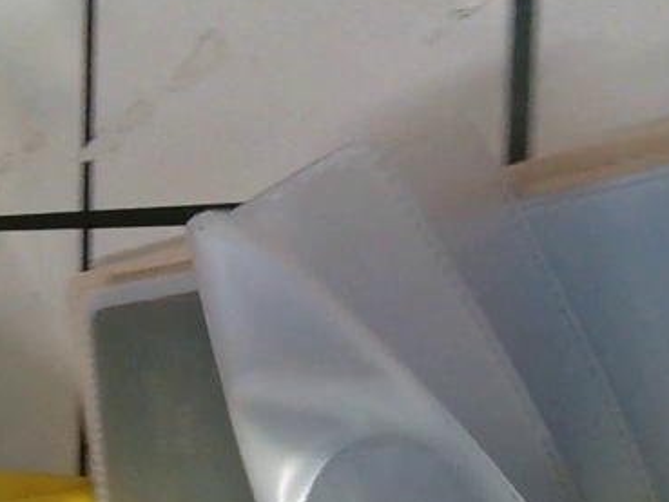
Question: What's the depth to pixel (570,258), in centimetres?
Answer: about 9.2 cm

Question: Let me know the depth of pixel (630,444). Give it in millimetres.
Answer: about 85 mm

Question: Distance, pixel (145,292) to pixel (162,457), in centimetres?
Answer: about 3.0 cm

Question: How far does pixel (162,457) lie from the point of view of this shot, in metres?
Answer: about 0.128 m

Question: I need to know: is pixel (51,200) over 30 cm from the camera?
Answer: nope

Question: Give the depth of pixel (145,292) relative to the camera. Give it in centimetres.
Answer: about 13.2 cm

